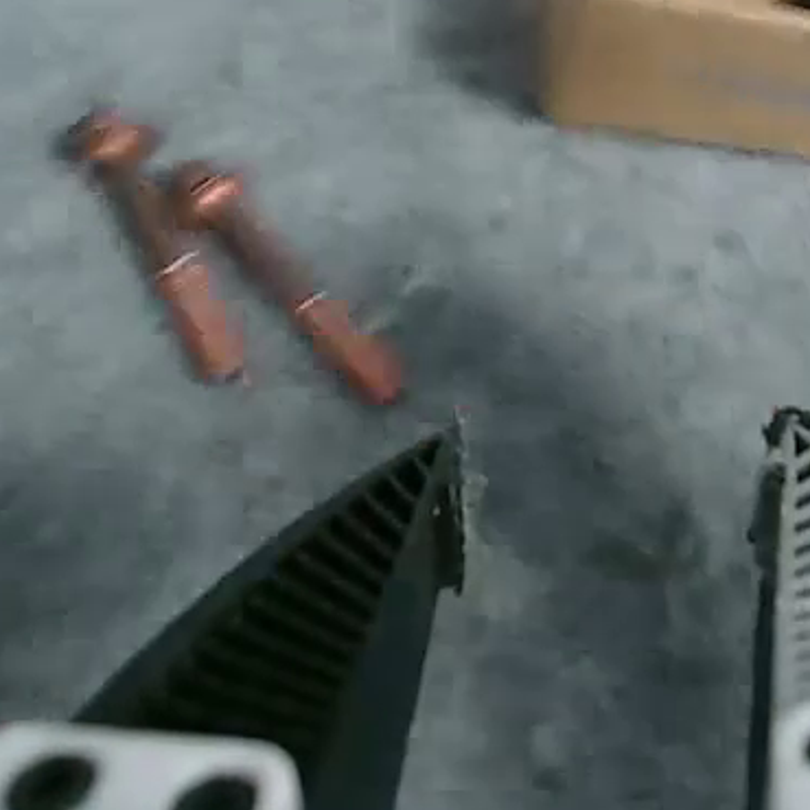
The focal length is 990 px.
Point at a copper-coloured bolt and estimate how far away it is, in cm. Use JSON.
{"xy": [209, 200], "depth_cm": 24.0}
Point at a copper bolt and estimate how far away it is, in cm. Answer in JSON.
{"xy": [112, 145], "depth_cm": 24.2}
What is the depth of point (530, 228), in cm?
26.6
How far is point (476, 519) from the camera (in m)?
0.227
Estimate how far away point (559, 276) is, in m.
0.260
